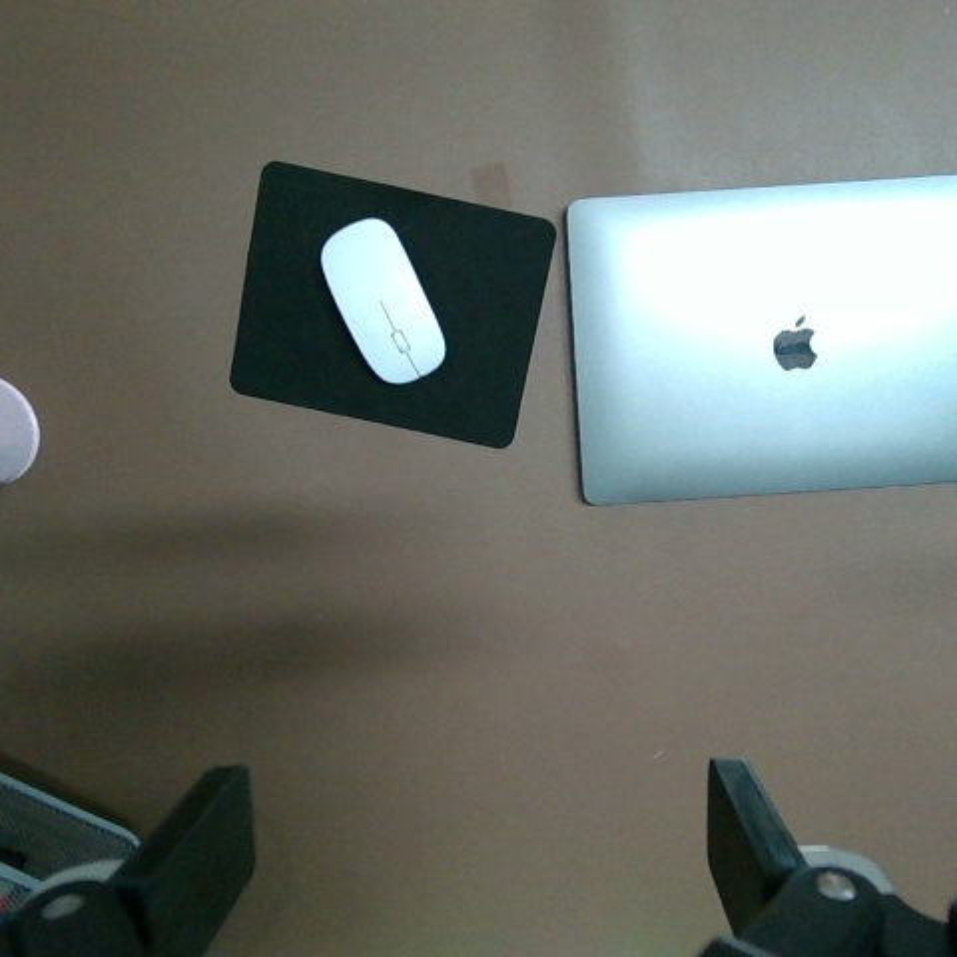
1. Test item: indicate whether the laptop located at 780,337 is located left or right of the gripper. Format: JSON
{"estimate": "right"}
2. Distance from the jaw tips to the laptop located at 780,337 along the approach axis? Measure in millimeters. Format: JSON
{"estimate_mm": 385}
